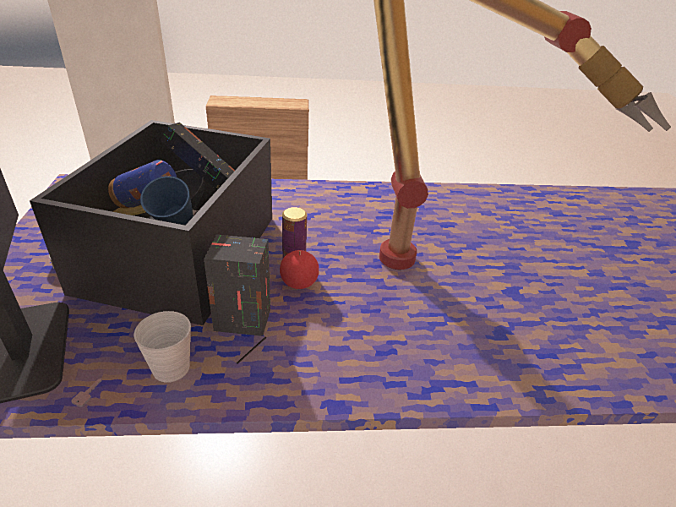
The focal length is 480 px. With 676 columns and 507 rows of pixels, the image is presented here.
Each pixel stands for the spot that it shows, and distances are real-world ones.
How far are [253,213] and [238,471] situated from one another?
100.7 cm

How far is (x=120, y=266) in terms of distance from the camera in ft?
2.894

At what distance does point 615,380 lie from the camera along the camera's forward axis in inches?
34.51

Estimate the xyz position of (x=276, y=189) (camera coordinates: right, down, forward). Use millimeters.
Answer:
(-174, -181, 1363)

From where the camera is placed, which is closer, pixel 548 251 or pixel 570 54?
pixel 570 54

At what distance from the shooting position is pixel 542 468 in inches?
67.36

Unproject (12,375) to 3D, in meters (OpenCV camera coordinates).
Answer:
(-0.539, 0.202, 0.795)

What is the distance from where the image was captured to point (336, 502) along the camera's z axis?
1572 mm

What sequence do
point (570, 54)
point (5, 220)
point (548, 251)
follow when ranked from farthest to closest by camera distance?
point (548, 251), point (570, 54), point (5, 220)

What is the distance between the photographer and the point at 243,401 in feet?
2.603

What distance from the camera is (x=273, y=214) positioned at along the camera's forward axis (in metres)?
1.259

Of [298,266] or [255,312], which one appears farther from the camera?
[298,266]

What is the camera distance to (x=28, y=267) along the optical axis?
1.031m

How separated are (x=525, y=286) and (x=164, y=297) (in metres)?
0.766

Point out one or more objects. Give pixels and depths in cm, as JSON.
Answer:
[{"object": "cup", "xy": [163, 336], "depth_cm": 83.6}, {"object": "box", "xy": [197, 155], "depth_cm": 100.8}, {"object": "jar", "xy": [136, 182], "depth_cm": 93.7}]

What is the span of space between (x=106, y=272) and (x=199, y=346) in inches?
8.87

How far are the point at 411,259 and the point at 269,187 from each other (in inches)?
15.10

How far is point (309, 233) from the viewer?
119.7 centimetres
